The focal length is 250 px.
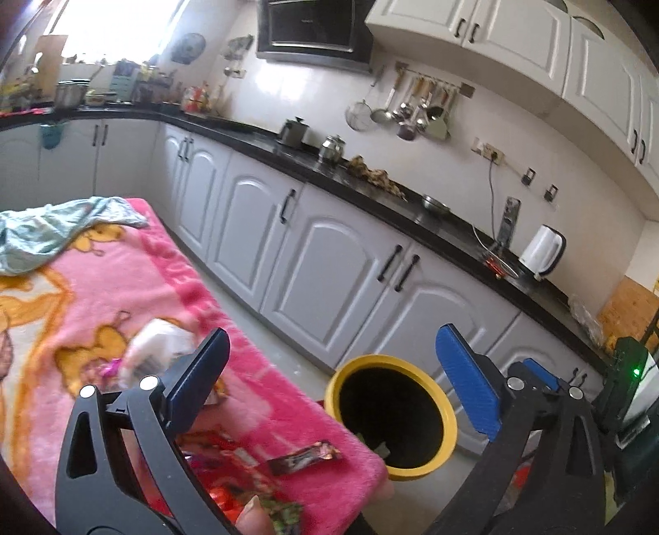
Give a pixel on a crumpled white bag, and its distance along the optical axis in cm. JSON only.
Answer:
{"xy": [161, 346], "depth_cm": 17.6}

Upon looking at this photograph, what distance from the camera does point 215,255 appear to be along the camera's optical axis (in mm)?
1124

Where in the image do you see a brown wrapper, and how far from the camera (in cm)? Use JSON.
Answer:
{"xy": [305, 455], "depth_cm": 21.5}

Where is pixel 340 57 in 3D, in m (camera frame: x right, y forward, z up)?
(0.057, 1.041, 1.100)

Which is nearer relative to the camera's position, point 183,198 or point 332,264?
point 332,264

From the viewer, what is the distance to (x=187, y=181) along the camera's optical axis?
1.120 metres

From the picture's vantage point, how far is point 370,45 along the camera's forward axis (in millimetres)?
928

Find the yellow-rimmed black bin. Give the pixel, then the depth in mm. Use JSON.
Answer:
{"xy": [447, 424], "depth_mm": 386}

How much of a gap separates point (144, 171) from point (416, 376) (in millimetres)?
1801

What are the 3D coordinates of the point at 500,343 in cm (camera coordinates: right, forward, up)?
(52.0, 61.4, -24.8)

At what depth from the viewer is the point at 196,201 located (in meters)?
1.111

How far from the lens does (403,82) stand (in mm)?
1034

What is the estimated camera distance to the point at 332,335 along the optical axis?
0.901 metres

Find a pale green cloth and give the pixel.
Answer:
(50, 231)

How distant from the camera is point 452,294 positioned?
663mm

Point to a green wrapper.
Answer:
(284,515)

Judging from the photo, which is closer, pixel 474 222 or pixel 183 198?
pixel 474 222

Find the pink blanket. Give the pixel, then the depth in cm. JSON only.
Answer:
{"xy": [136, 288], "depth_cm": 31.3}

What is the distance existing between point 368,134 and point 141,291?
123.9 centimetres

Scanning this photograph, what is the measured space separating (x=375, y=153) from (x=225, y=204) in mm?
777

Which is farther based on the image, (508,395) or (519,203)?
(519,203)

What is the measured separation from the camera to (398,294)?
0.745 metres

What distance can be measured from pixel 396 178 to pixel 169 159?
4.199ft
